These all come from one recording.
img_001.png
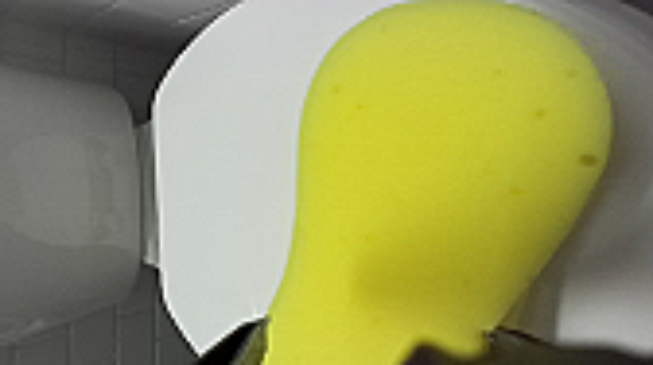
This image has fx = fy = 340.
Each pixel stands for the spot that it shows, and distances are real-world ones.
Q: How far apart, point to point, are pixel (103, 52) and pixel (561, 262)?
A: 71.9 cm
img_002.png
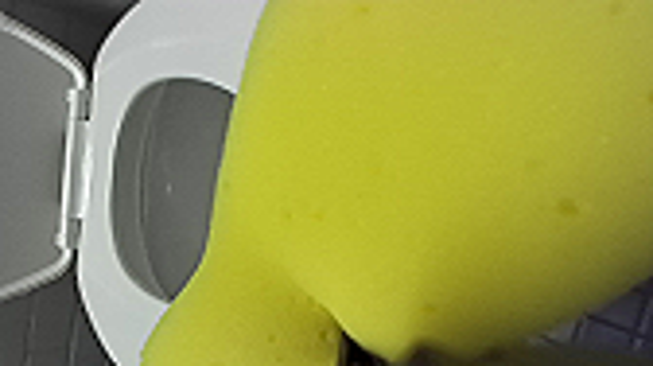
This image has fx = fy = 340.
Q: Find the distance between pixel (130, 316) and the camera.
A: 34.5 cm
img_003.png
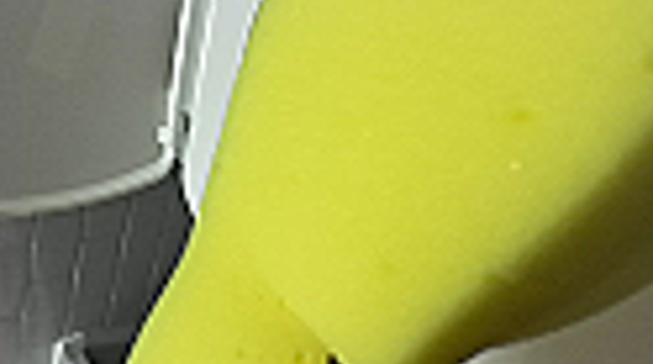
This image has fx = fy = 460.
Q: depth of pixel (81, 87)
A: 42.2 cm
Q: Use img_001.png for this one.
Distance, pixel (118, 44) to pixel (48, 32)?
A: 10.2 cm
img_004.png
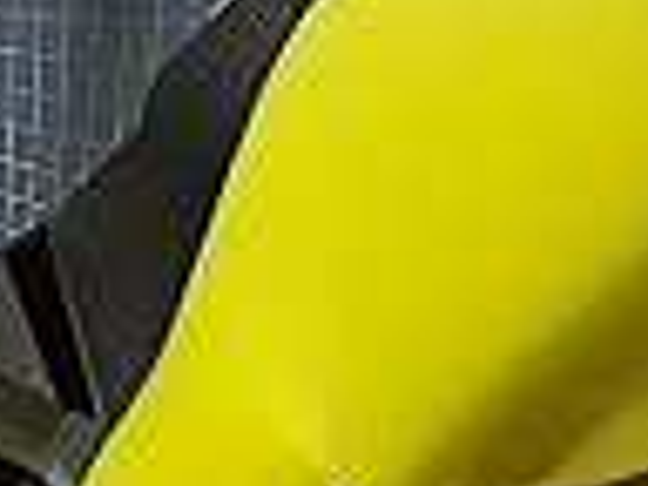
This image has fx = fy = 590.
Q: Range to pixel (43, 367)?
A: 45.0 cm
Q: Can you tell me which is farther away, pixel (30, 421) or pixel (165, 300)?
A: pixel (165, 300)
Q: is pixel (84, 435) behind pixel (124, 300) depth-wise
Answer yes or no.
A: no
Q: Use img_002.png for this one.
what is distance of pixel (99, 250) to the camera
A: 40.5 cm
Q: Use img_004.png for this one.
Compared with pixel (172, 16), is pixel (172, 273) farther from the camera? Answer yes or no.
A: no
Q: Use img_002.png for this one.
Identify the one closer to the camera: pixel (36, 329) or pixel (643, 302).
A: pixel (643, 302)
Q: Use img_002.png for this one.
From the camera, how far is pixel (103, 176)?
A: 41.3 cm
